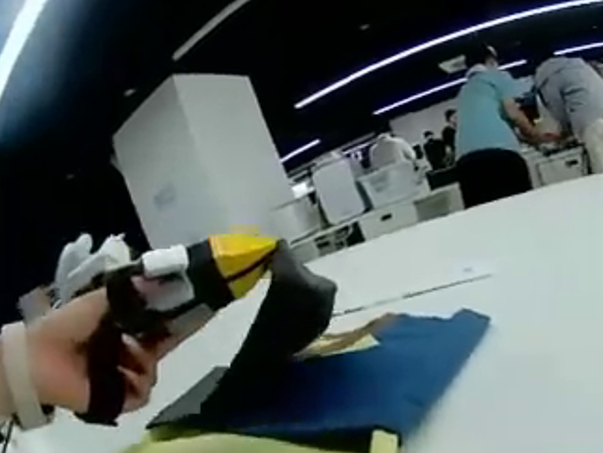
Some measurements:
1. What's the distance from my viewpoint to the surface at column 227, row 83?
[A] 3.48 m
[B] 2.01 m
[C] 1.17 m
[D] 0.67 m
[A] 3.48 m
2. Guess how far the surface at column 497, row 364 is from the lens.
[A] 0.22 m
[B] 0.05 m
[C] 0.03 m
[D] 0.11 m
[A] 0.22 m
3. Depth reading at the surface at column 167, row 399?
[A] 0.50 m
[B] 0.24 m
[A] 0.50 m
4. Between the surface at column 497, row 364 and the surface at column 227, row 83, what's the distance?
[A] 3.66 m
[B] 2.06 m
[A] 3.66 m
